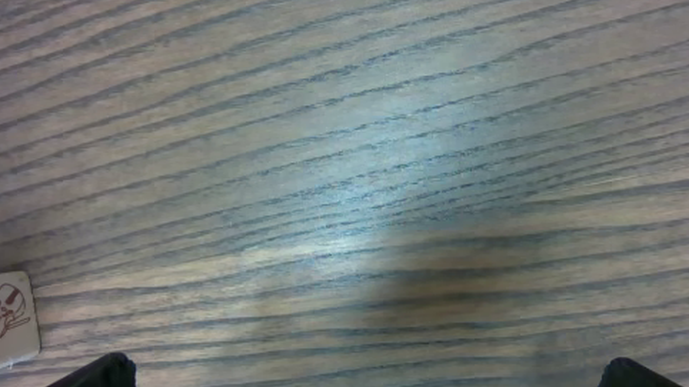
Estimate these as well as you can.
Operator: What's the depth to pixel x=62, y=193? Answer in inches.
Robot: Roughly 6.7 inches.
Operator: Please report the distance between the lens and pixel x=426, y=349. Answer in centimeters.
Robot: Roughly 14.8 centimeters.
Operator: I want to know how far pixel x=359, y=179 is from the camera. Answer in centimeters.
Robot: Roughly 15.5 centimeters.
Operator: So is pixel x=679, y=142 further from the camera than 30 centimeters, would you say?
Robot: No.
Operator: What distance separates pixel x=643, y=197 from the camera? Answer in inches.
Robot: Roughly 5.6 inches.
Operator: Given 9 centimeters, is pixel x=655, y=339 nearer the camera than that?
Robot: No.
